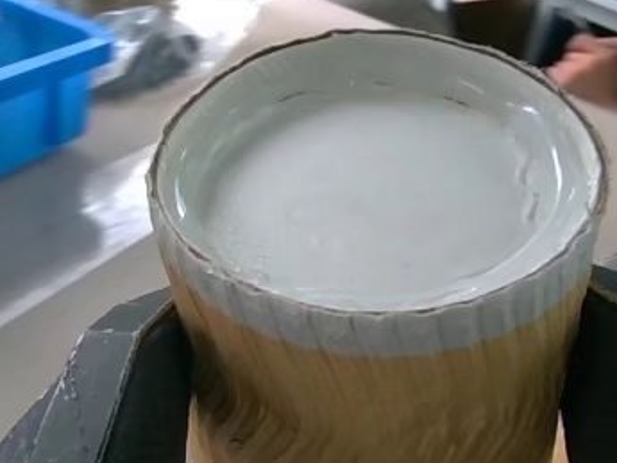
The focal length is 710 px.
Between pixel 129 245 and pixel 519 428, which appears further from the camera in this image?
pixel 129 245

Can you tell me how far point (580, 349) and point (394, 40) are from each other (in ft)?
0.169

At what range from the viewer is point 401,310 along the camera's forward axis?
7.0 cm

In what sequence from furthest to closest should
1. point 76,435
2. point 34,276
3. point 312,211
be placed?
point 34,276 → point 312,211 → point 76,435

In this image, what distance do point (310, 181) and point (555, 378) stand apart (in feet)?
0.127

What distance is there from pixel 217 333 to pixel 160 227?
0.015 metres

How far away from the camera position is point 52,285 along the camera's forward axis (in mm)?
330

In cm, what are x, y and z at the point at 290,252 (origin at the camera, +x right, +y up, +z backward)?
(-0.2, -0.3, -8.1)

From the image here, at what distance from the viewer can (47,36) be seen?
44.5 cm

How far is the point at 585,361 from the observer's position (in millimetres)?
85

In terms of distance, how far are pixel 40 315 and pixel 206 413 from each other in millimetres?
247

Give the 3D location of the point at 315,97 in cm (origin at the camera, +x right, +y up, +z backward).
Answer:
(0.1, 1.9, -10.3)

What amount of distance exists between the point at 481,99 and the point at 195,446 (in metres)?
0.064

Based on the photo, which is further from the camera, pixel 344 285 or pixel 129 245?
pixel 129 245

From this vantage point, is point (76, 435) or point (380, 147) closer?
point (76, 435)

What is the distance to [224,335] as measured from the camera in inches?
3.11

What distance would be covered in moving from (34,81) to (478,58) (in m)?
0.337

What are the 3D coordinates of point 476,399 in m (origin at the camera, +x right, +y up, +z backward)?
(0.018, -0.018, -0.075)

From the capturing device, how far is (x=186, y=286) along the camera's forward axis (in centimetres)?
8.3

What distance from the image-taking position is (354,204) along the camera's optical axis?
0.288ft

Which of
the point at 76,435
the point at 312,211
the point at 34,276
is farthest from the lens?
the point at 34,276

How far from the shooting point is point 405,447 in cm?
7.7

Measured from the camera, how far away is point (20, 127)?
15.50 inches
